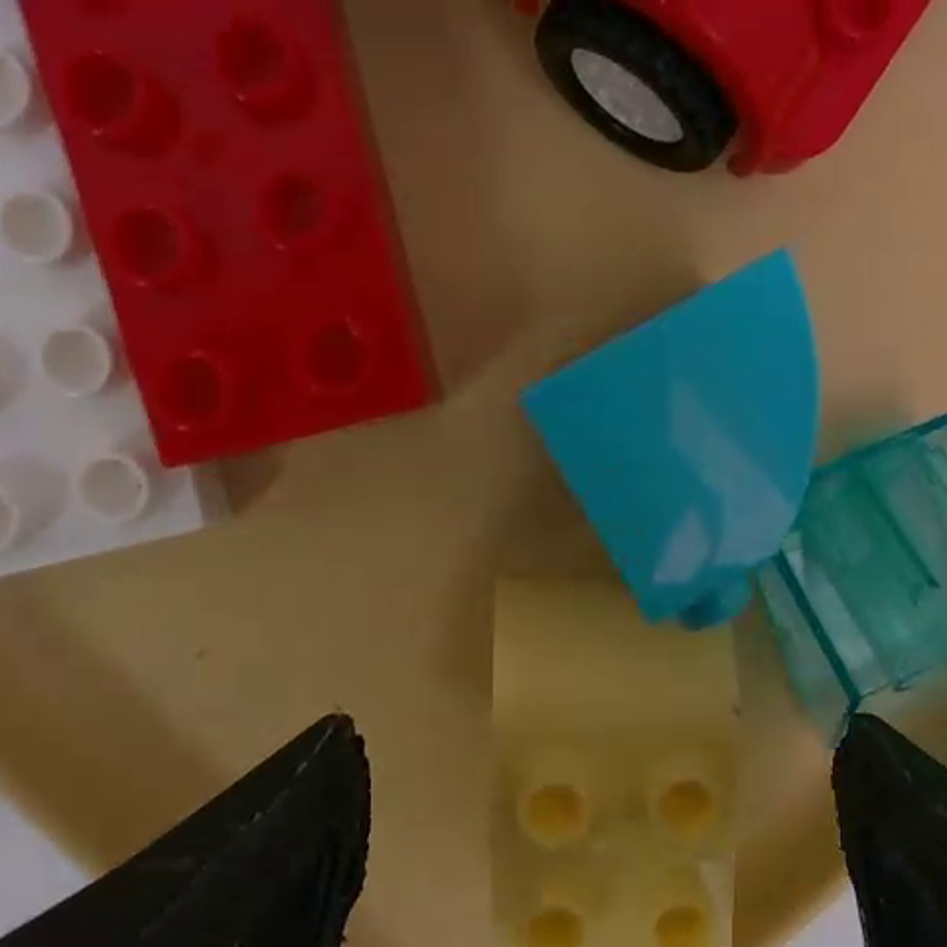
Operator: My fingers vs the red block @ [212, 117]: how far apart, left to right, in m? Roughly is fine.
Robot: Left 0.04m
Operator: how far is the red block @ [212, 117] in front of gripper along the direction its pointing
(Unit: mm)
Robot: Approx. 25mm
